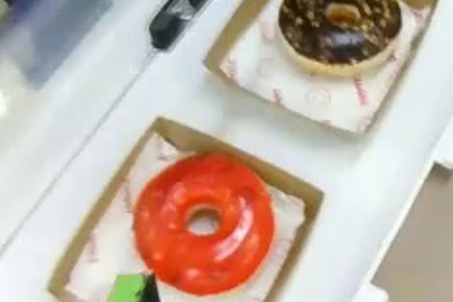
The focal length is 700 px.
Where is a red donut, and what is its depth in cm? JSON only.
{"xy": [219, 192], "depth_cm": 43.9}
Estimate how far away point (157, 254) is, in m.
0.42
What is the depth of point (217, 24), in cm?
55.2
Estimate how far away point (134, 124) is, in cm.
50.7
